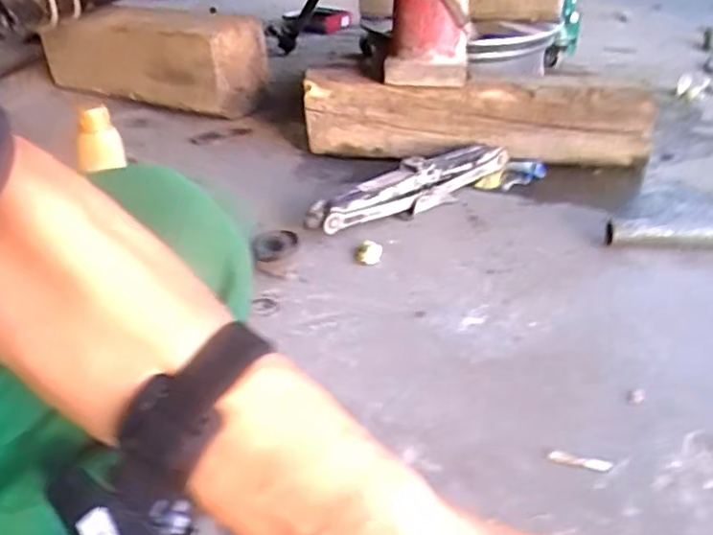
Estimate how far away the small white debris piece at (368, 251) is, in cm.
97.2
